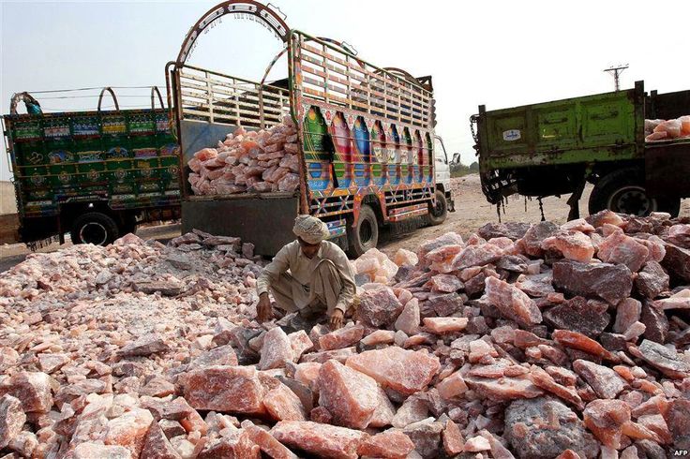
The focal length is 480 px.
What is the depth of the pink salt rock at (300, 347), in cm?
296.1
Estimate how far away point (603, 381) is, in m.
2.273
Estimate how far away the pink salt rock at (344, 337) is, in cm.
293.2
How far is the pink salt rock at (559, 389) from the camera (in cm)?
216.4
